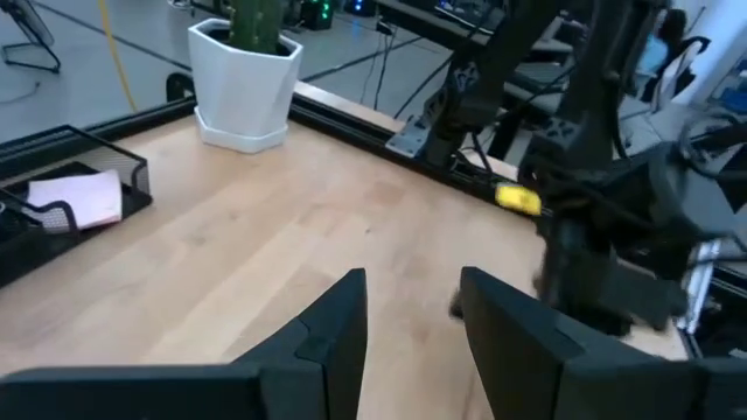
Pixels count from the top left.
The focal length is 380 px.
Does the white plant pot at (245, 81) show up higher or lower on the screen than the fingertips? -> Higher.
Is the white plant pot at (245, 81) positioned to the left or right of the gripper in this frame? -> Left.
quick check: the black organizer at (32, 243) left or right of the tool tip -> Left.
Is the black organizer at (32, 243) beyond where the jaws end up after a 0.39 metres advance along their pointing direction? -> Nope.
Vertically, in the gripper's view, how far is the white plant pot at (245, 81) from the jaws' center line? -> Up 0.051 metres.
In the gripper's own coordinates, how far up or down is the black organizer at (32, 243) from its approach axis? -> Down 0.066 metres.
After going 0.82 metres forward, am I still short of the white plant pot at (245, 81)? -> Nope.
